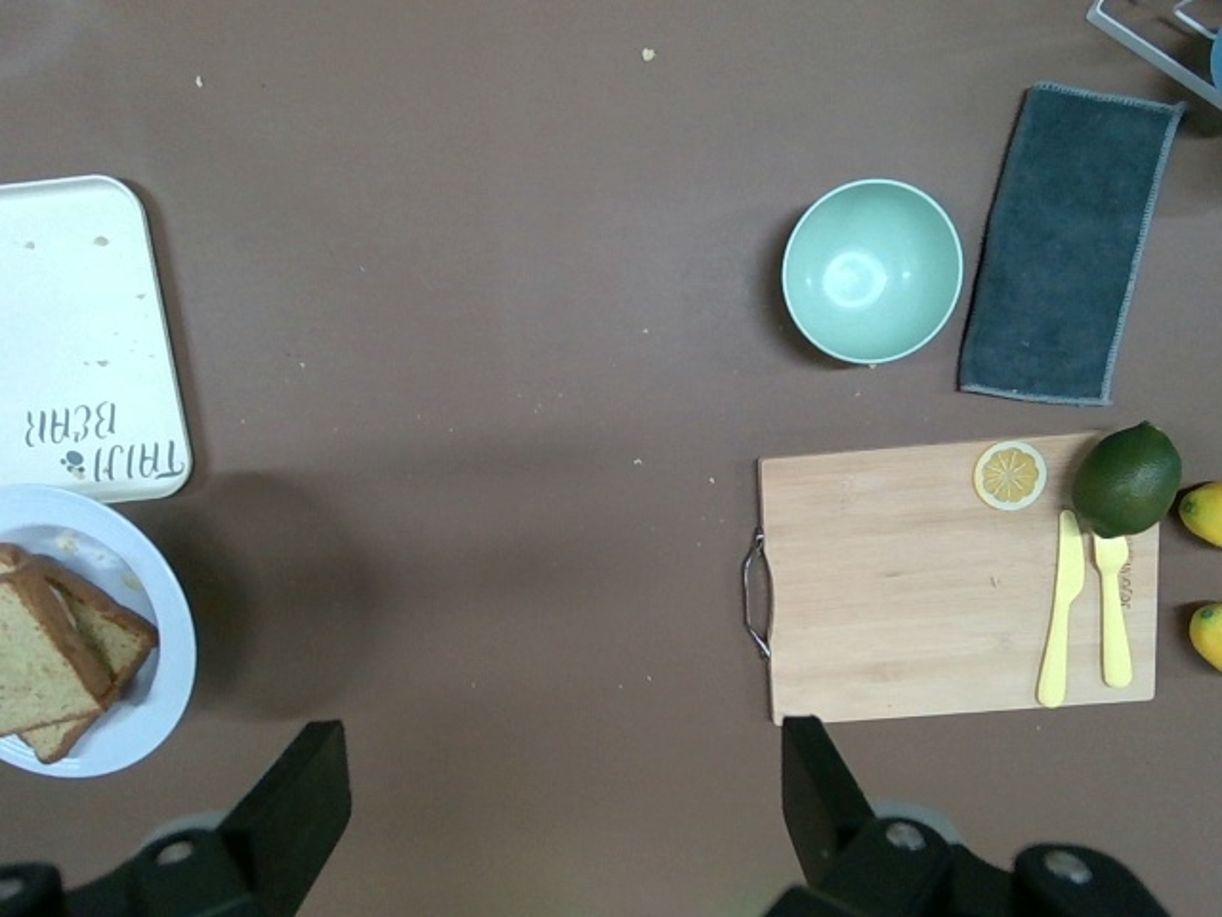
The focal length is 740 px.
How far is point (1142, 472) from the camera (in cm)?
54.1
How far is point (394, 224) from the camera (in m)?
0.597
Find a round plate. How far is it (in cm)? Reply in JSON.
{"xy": [58, 524], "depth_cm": 53.5}
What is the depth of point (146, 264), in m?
0.602
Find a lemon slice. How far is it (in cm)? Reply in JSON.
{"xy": [1012, 472], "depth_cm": 60.2}
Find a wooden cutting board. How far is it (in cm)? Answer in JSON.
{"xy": [909, 587], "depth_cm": 62.2}
